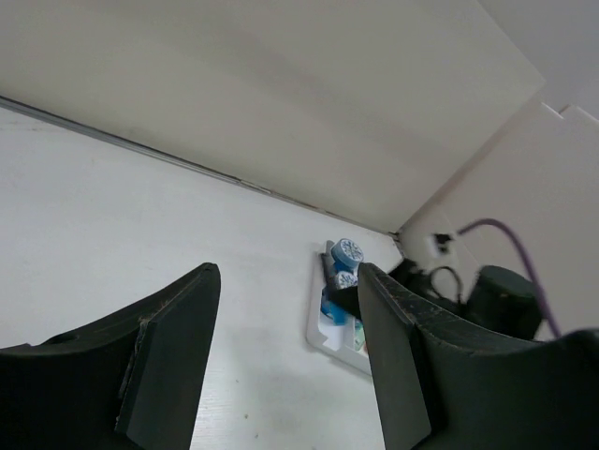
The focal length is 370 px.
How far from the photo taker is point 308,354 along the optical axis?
601mm

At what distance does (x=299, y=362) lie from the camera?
58.0 cm

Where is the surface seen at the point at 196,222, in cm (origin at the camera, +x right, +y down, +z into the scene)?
(-19.2, -1.4, 66.1)

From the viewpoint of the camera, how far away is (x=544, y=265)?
2.620ft

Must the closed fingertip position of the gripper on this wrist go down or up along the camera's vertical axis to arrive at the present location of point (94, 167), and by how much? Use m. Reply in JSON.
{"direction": "up", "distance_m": 0.122}

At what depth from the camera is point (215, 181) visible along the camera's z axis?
77.7 centimetres

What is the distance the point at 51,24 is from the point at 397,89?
622 mm

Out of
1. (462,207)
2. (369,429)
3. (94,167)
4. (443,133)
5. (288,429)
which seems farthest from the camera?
(462,207)

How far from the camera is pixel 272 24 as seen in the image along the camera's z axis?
62.0 centimetres

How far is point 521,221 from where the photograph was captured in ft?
2.818

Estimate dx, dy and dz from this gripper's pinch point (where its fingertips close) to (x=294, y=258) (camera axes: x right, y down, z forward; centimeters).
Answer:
(-1.0, 4.1, 60.5)

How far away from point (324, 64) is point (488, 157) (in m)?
0.542

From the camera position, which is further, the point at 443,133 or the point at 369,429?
the point at 443,133

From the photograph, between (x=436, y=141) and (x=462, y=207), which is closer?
(x=436, y=141)

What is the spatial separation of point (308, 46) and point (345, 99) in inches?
5.64

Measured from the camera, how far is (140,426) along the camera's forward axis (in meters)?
0.078

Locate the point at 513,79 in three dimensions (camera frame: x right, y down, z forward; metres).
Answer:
(0.481, -0.343, 0.824)

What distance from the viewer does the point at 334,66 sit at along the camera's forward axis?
2.300 ft

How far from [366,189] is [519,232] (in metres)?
0.380

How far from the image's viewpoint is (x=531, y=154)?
870 mm

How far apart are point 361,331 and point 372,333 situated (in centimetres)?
60.5

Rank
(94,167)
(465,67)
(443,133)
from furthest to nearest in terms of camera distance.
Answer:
1. (443,133)
2. (465,67)
3. (94,167)

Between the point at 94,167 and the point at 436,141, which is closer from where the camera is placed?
the point at 94,167

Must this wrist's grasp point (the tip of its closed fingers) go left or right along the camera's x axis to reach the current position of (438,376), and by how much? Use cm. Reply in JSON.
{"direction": "right", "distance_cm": 2.9}

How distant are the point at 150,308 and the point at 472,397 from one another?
0.250 feet

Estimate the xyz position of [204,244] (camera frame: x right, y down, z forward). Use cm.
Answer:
(-17.0, 2.4, 63.7)

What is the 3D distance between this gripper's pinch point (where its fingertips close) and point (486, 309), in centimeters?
29.9
